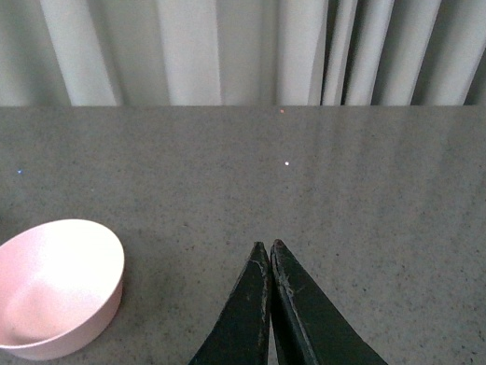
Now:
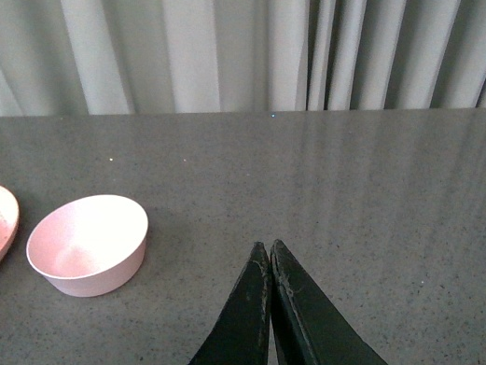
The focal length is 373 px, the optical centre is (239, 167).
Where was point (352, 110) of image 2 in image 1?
[374, 106]
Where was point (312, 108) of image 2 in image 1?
[327, 103]
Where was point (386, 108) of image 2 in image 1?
[414, 104]
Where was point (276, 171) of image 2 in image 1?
[286, 182]
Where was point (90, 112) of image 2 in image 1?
[72, 103]
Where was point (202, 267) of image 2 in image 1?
[194, 317]
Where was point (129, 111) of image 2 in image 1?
[116, 102]
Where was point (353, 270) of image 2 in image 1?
[385, 325]
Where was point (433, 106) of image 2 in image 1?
[468, 103]
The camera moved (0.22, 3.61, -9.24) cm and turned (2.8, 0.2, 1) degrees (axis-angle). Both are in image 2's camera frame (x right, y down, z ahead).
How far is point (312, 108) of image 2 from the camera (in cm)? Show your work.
In image 1: (327, 103)
Lens distortion: small
Corrected for the turn = (327, 103) rotated by (-2.8, -0.2, -1) degrees = (324, 120)
Disparity in x = 324 - 312 = 12 px
Pixels from centre = 324 - 239 = 85 px
Depth = (focal length · move right - pixels from centre · move ahead) / disparity = (373 · 0.22 - 85 · (-9.24)) / 12 = (82.06 - (-785.4)) / 12 = 867.46 / 12 = 72.3 cm
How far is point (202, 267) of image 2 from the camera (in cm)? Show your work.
In image 1: (194, 317)
Lens distortion: small
Corrected for the turn = (194, 317) rotated by (-2.8, -0.2, -1) degrees = (195, 339)
Disparity in y = 339 - 267 = 72 px
Pixels from centre = 339 - 167 = 172 px
Depth = (focal length · move down - pixels from centre · move ahead) / disparity = (373 · 3.61 - 172 · (-9.24)) / 72 = (1346.53 - (-1589.28)) / 72 = 2935.81 / 72 = 40.8 cm
